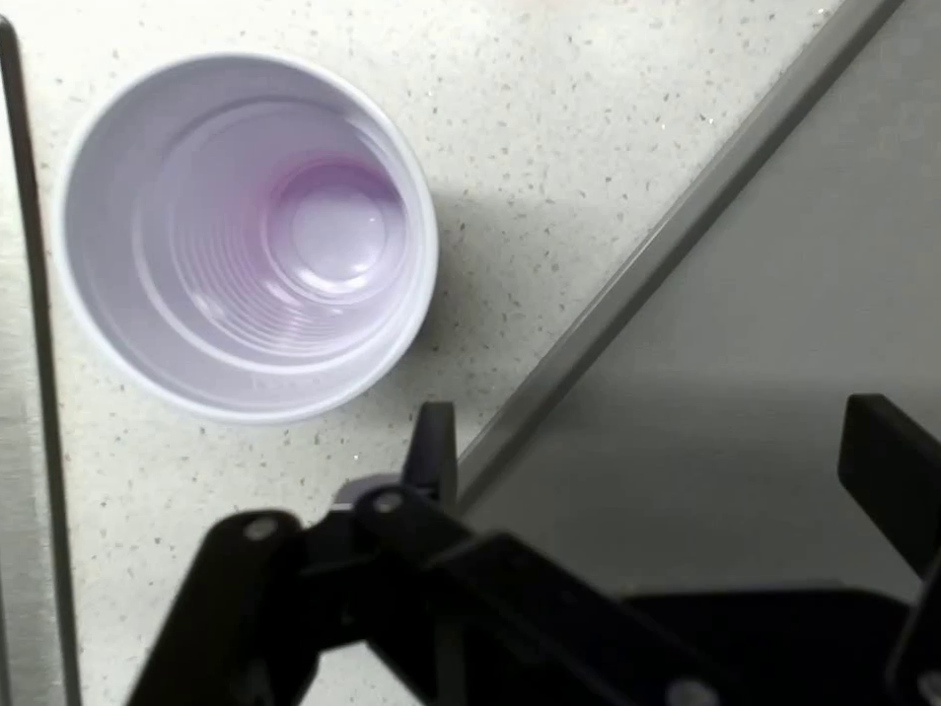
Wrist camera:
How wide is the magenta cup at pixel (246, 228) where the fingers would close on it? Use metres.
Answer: 0.092 metres.
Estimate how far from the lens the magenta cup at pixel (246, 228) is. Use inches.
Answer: 10.6 inches.
